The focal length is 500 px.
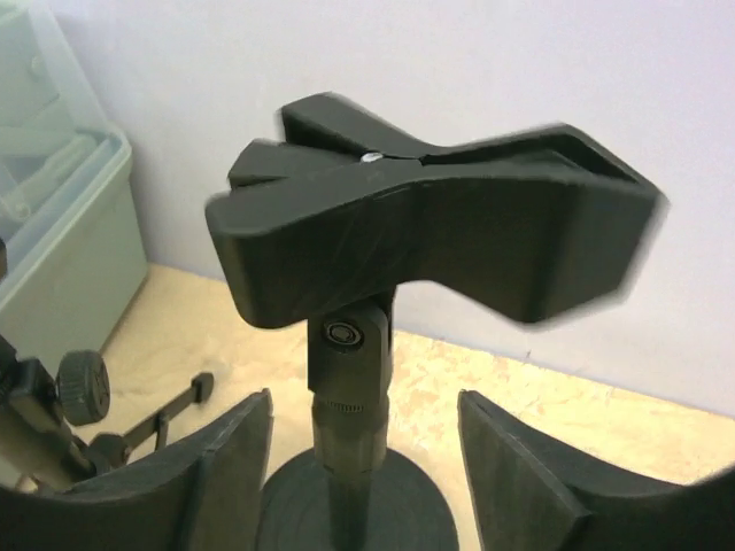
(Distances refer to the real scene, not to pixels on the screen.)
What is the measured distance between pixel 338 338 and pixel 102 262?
0.246 meters

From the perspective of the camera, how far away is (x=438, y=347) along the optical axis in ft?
1.132

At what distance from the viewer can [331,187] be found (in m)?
0.084

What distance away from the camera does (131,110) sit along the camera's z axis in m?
0.295

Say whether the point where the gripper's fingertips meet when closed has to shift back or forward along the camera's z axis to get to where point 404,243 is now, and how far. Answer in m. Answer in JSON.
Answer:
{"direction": "back", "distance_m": 0.057}

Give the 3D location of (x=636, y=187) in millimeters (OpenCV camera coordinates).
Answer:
(50, -16, 91)

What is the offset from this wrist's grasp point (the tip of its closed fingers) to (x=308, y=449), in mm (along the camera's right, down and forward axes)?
(-33, 60, 133)

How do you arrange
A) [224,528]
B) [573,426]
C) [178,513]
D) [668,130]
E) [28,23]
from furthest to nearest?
[573,426]
[28,23]
[668,130]
[224,528]
[178,513]

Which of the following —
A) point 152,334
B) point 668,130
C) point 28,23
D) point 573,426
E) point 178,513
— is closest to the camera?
point 178,513

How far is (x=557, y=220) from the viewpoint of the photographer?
88mm

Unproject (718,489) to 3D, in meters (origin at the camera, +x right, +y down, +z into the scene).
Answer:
(0.030, 0.018, 0.041)

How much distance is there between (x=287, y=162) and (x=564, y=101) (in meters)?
0.169

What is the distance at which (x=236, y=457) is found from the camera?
10.2 centimetres

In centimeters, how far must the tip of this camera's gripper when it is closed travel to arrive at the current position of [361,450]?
1.4

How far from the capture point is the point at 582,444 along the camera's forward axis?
0.299 meters

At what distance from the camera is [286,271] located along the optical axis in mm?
81

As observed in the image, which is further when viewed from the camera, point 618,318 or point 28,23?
point 618,318

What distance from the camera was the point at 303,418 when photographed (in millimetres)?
305

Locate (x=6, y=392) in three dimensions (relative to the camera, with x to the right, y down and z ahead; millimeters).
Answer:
(-94, 30, 129)

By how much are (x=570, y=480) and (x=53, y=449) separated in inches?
5.92

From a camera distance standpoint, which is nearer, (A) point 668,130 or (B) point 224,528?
(B) point 224,528

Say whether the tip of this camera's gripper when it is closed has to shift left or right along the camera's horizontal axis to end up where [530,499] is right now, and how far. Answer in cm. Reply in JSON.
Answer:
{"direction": "right", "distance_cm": 2.8}

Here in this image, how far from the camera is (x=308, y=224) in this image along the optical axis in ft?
0.259

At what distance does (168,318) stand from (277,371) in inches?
3.62

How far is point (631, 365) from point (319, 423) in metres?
0.252

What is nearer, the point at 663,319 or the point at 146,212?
the point at 663,319

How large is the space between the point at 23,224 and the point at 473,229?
0.234 m
